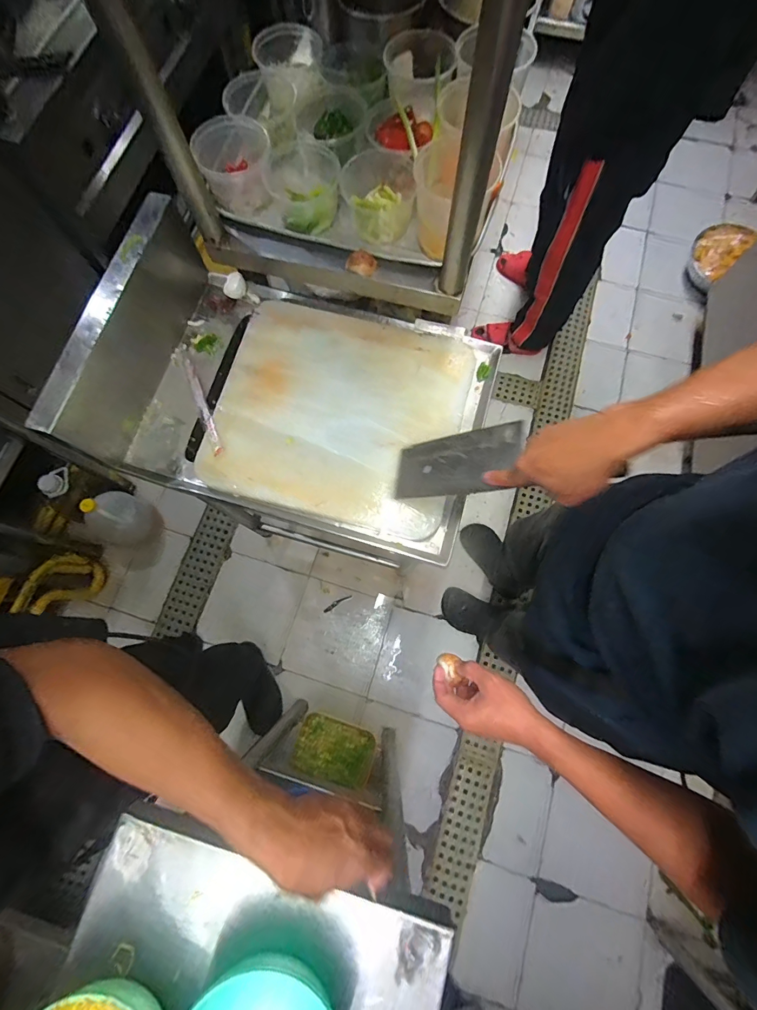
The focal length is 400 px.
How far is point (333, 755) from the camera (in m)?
1.02
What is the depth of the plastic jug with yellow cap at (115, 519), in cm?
127.7
